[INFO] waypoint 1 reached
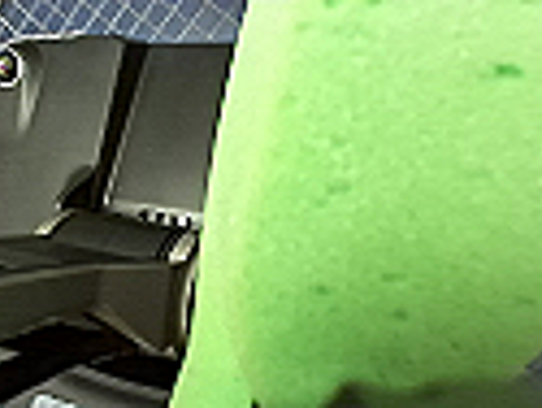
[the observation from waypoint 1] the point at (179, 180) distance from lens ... 474 millimeters.
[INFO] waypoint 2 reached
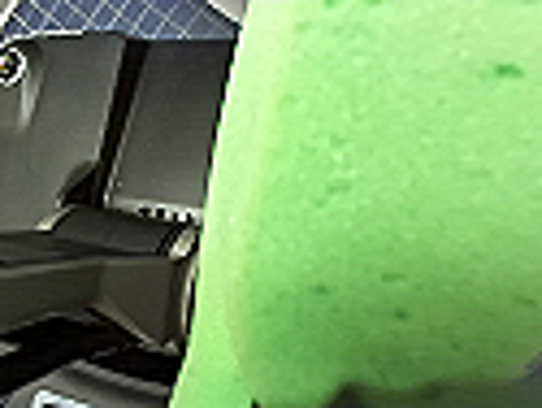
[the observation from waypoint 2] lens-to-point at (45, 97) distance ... 499 millimeters.
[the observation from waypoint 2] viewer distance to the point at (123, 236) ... 351 millimeters.
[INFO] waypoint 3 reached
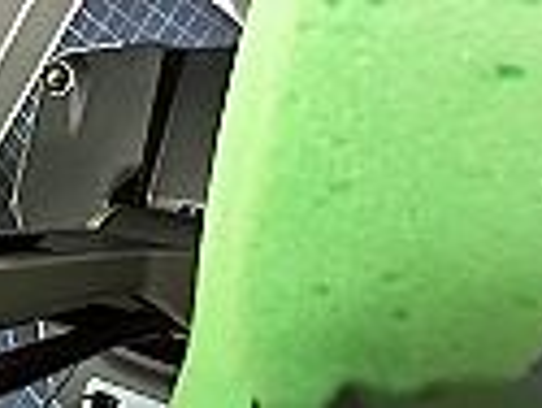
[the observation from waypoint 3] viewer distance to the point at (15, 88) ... 994 millimeters.
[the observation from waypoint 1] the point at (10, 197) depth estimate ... 482 millimeters.
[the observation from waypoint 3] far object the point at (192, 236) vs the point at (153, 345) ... The point at (153, 345).
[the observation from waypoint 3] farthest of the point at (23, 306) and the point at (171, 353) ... The point at (171, 353).
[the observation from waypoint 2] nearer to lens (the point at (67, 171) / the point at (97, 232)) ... The point at (97, 232).
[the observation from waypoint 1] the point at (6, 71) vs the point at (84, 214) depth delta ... 109 millimeters.
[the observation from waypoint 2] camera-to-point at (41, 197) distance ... 471 millimeters.
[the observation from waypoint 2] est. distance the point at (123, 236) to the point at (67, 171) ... 187 millimeters.
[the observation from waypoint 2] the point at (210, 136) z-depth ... 478 millimeters.
